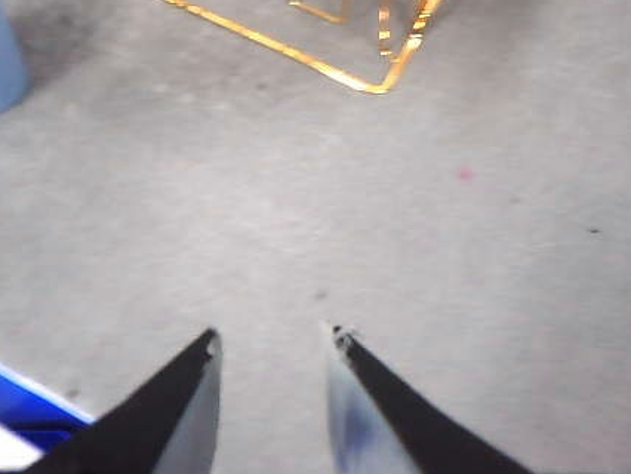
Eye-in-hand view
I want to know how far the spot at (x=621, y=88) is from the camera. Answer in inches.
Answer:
19.4 in or so.
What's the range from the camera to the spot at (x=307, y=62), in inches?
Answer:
That's 19.4 in.
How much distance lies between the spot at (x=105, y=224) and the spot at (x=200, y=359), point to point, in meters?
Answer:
roughly 0.351 m
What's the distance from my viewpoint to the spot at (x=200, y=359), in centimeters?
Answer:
It's 11.2 cm away.
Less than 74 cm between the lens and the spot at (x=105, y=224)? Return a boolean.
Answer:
True
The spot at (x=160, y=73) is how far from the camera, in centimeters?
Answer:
Approximately 48.6 cm.
